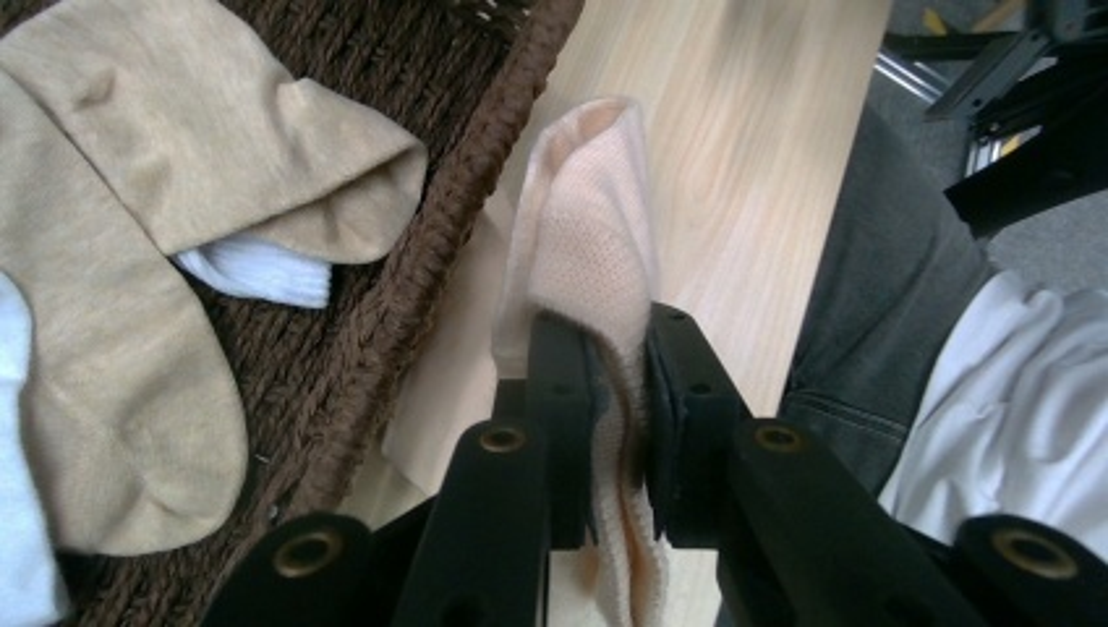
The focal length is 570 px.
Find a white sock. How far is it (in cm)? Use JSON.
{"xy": [246, 267], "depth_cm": 18.8}
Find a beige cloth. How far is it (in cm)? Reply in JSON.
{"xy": [171, 144], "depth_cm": 18.0}
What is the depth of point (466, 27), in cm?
22.9
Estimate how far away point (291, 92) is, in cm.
18.3
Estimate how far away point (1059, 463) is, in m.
0.284
